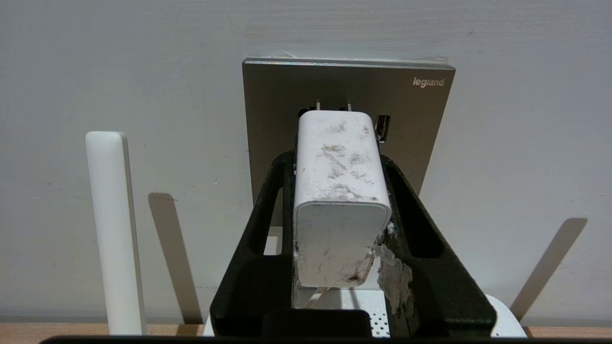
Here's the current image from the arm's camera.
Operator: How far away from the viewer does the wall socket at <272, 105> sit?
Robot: About 126 mm.
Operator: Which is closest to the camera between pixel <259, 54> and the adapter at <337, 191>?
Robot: The adapter at <337, 191>.
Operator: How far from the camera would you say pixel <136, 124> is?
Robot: About 141 mm.
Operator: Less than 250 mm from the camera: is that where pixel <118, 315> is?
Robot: Yes.
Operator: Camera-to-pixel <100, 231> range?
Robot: About 116 mm.
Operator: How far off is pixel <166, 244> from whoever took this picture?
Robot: About 183 mm.
